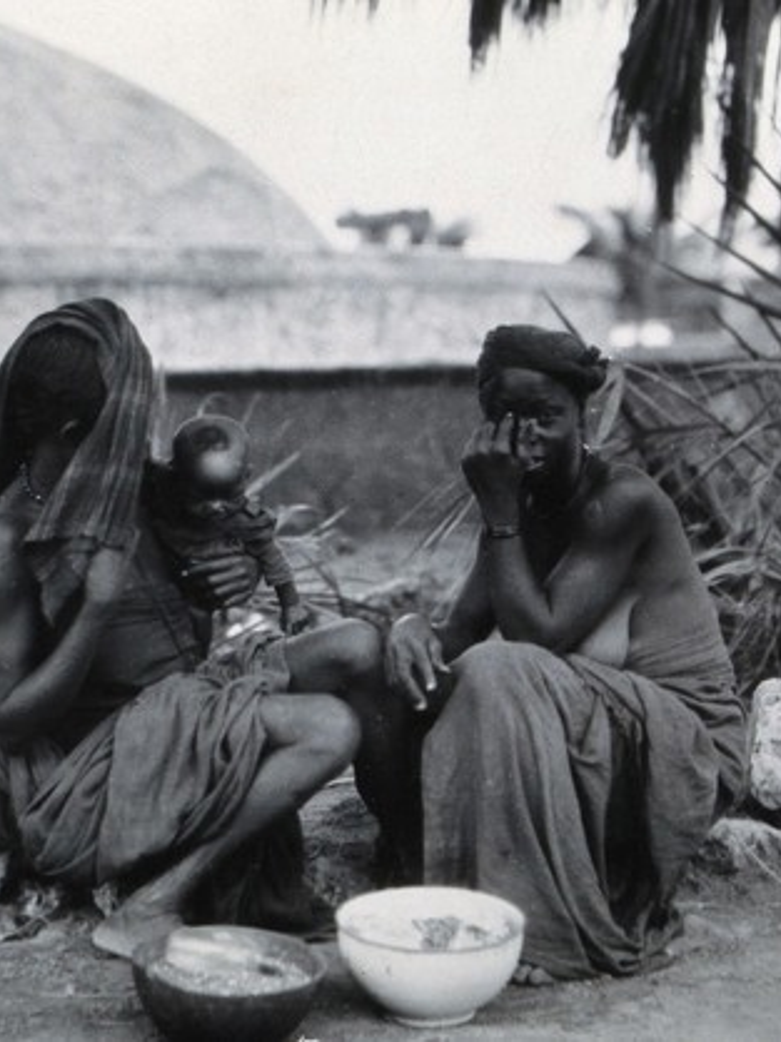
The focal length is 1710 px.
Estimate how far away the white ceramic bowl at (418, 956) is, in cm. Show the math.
Opposite edges: (336, 942), (523, 942)
True size ≈ 35.9 cm
Apparent size = 523 − 336 = 187 px
Distance from the camera = focal length × true size / apparent size = 1710 × 35.9 / 187 = 328.3 cm
